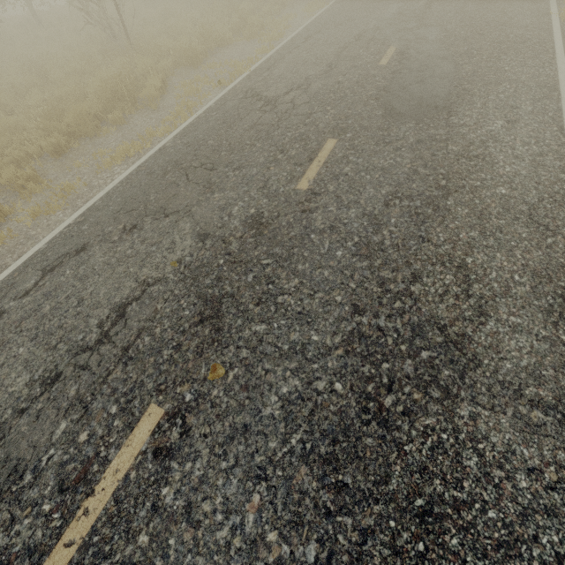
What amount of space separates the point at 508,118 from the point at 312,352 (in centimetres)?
556

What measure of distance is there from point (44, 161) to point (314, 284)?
743cm

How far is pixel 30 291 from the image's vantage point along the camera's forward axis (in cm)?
394

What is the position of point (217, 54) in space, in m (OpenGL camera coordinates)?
(-2.25, 7.92, -9.80)

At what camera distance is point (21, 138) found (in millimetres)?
7160

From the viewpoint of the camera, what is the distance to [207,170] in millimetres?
5109

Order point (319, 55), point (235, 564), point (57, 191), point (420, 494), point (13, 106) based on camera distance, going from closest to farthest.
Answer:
point (235, 564) → point (420, 494) → point (57, 191) → point (319, 55) → point (13, 106)

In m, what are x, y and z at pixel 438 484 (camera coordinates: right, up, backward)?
(1.21, -1.56, -2.19)

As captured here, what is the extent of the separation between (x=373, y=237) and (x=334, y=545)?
307 centimetres

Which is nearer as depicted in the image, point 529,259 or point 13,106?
point 529,259

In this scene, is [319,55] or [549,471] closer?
[549,471]

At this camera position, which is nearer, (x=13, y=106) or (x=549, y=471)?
(x=549, y=471)

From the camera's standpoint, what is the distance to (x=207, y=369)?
9.48 ft

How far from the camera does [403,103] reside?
5613 mm

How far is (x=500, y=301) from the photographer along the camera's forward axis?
301 centimetres

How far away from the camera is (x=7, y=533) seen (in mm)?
2289

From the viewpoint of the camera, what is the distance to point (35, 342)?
339 centimetres

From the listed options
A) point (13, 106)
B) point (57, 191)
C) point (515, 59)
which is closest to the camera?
point (57, 191)

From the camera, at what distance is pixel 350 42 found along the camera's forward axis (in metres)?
8.05

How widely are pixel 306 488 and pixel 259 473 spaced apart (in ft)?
1.31

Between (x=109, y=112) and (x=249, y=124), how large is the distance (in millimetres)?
4591

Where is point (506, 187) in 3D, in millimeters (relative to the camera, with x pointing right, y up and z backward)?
(3166, 1342, -3996)

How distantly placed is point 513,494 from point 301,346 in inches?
77.4
